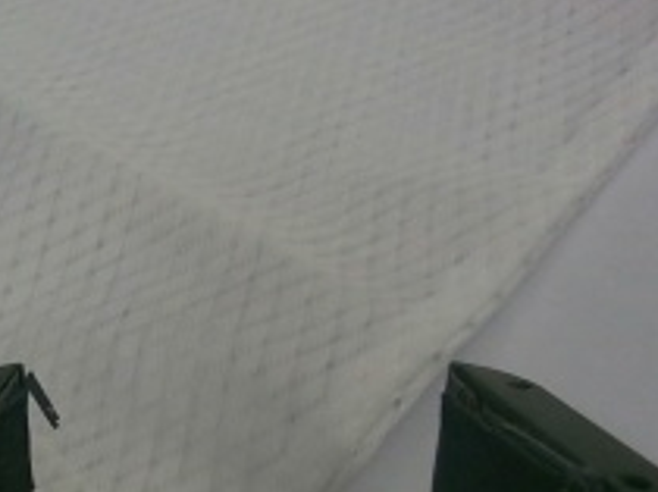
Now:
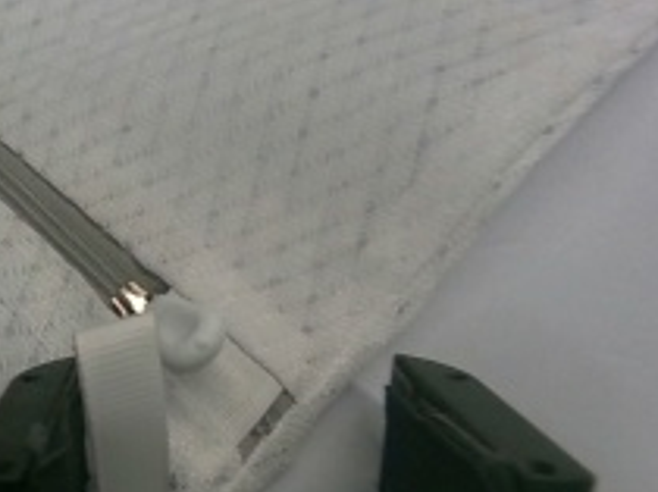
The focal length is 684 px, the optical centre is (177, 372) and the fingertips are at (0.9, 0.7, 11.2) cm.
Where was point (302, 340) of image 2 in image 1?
out of view
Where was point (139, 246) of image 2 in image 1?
out of view
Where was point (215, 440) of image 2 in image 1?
out of view
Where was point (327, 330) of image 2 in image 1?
out of view
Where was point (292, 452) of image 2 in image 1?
out of view
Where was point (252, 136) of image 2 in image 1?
[151, 413]
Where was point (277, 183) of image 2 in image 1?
[171, 453]
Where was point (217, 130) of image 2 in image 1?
[122, 408]
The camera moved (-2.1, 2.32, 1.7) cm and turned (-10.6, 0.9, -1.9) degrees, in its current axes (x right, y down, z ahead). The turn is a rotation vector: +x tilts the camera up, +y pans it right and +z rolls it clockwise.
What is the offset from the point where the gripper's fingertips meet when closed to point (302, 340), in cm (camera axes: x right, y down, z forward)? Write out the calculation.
In image 1: out of view, so can't triangulate
Estimated depth ~ 12.6 cm
Right of the camera = (x - centre x) * depth / focal length = (302 - 177) * 12.6 / 684 = 2.3 cm
Down from the camera = (y - centre y) * depth / focal length = (340 - 372) * 12.6 / 684 = -0.6 cm
Offset = (right, down, depth) - fingertips = (2.3, -0.6, 12.6) - (0.9, 0.7, 11.2) = (1.4, -1.3, 1.4) cm
Between the fingers? no
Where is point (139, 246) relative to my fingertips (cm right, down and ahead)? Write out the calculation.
In image 1: out of view, so can't triangulate
Estimated depth ~ 11.8 cm
Right of the camera = (x - centre x) * depth / focal length = (139 - 177) * 11.8 / 684 = -0.7 cm
Down from the camera = (y - centre y) * depth / focal length = (246 - 372) * 11.8 / 684 = -2.2 cm
Offset = (right, down, depth) - fingertips = (-0.7, -2.2, 11.8) - (0.9, 0.7, 11.2) = (-1.6, -2.9, 0.6) cm
Between the fingers? no
